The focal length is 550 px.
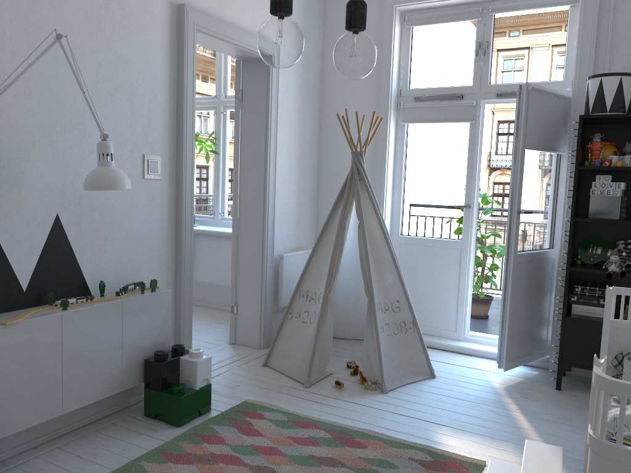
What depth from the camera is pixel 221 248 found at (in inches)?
201

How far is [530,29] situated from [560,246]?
152 centimetres

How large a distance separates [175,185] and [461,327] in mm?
2399

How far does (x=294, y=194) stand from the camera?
4.25 metres

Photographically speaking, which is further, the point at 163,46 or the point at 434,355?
the point at 434,355

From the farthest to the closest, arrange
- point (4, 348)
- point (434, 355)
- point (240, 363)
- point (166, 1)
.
1. point (434, 355)
2. point (240, 363)
3. point (166, 1)
4. point (4, 348)

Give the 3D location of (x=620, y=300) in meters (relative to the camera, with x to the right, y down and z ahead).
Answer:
(1.94, 0.38, 3.48)

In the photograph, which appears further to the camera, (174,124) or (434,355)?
(434,355)

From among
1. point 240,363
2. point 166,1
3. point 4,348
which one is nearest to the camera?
point 4,348

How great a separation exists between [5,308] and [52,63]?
3.54ft

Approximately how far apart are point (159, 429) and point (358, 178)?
1.97 metres

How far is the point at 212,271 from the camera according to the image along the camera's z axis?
17.0 feet

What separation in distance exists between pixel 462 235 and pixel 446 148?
0.67 metres

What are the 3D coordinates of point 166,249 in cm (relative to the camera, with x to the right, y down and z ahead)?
(-84, 5, 310)

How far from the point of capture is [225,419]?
2774 millimetres

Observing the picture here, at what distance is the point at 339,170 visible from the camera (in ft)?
14.6

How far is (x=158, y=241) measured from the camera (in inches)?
119

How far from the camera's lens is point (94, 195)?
264 cm

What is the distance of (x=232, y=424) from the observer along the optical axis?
272cm

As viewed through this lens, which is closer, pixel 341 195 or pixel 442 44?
pixel 341 195

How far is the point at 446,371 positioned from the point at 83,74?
2781mm

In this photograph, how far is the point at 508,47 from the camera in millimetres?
3880

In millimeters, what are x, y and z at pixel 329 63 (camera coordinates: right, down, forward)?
(112, -1437, 4427)
